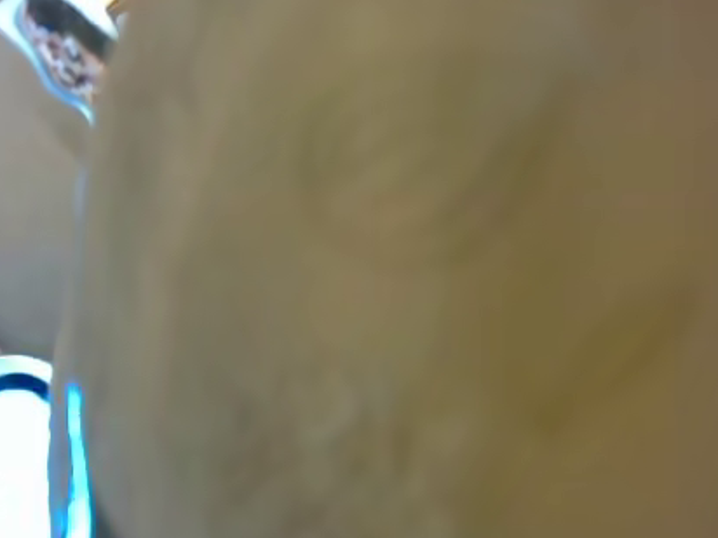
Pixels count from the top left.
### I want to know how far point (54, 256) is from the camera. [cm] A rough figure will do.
27 centimetres

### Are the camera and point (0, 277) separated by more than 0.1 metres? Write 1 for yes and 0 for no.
1

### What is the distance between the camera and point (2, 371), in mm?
193 millimetres

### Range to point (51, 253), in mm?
265 millimetres

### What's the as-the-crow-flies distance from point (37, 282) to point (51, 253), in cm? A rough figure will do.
2 centimetres

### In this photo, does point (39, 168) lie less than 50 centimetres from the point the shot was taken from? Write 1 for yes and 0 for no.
1

